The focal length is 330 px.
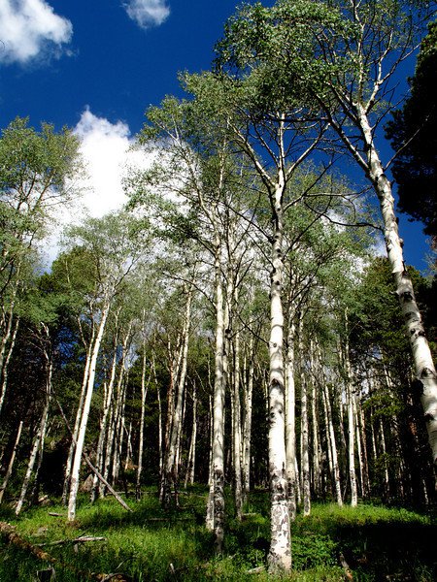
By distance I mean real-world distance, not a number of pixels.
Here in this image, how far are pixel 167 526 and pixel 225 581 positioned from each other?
6.34 metres

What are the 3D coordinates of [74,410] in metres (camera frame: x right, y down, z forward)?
(-12.45, 10.36, 28.81)

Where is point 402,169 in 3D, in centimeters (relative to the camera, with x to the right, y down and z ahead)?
(549, -363, 995)

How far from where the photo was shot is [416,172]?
9719 mm

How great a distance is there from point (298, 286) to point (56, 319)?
14.8m

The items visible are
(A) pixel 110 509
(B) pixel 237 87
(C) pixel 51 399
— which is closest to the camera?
(B) pixel 237 87

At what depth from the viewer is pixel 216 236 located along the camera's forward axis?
10930mm

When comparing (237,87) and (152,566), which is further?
(237,87)

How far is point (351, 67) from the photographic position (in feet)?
23.2

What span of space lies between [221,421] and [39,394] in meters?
18.6

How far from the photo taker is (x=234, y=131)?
1002 cm

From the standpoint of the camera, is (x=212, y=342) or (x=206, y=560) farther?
(x=212, y=342)

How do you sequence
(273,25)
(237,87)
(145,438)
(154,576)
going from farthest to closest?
1. (145,438)
2. (237,87)
3. (273,25)
4. (154,576)

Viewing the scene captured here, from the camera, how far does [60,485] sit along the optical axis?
22.2 m

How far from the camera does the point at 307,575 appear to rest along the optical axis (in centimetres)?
501

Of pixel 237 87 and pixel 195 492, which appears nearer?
pixel 237 87

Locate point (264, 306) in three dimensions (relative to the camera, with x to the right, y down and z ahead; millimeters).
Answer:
(2476, 808, 17906)

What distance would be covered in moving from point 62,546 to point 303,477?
34.2 ft

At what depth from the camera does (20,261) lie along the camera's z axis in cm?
1720

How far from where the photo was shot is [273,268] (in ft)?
25.9

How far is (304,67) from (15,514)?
18.8 metres

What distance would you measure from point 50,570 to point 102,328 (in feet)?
34.4

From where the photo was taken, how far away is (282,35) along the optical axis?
745cm
